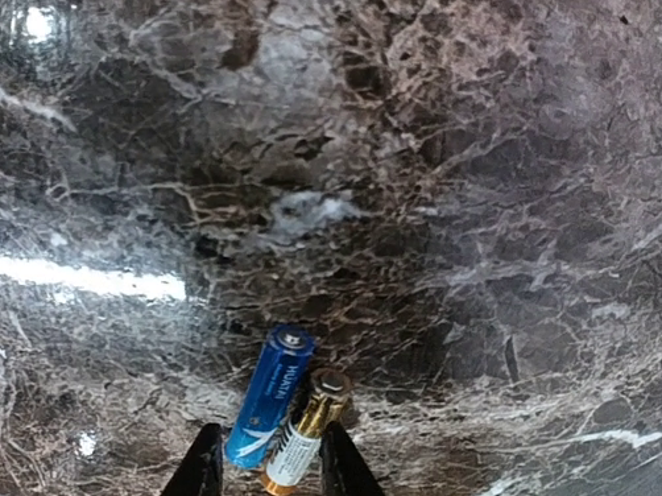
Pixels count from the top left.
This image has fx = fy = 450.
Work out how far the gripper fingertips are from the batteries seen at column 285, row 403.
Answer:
1 cm.
